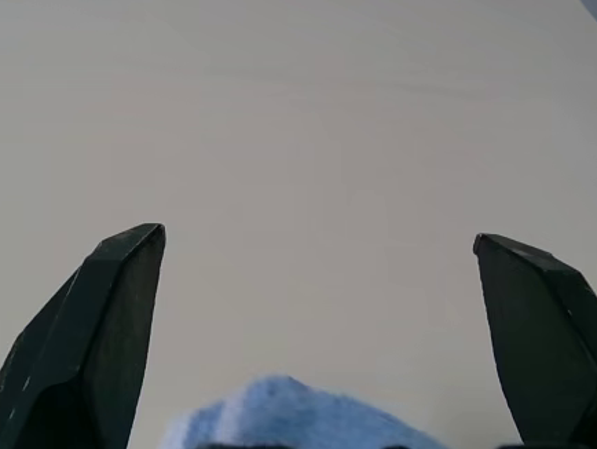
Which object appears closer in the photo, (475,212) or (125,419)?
(125,419)

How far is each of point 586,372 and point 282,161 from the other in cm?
26.7

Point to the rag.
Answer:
[288, 430]

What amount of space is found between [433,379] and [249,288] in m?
0.093

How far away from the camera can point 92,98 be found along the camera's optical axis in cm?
37.7

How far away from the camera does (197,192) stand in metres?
0.314

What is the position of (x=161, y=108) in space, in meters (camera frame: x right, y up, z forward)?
(-0.097, 0.082, 0.376)

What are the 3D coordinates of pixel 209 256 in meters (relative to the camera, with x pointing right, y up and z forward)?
(-0.046, -0.016, 0.276)

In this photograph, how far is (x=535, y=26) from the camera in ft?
1.585

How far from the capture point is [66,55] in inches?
16.53

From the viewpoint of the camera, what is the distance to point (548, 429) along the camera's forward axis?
90 mm

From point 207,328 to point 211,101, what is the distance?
197 mm

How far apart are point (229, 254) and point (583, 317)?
20.5cm

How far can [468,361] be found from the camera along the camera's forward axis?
23.3 centimetres

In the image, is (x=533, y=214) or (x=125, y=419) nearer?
(x=125, y=419)

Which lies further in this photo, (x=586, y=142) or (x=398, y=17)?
(x=398, y=17)

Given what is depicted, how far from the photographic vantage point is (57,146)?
33.6 cm

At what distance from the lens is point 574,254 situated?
27.8cm
